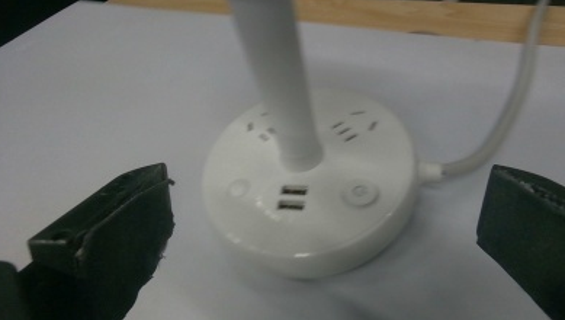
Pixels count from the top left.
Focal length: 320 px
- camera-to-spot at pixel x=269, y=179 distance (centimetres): 16.5
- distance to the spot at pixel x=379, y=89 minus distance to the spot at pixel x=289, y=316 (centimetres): 8.7
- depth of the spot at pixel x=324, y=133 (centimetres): 17.7
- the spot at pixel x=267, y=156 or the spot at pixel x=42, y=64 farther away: spot at pixel x=42, y=64
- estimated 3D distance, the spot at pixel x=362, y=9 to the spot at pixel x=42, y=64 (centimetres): 39.3
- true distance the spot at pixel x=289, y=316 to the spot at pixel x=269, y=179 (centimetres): 6.6
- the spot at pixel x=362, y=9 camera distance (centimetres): 35.2
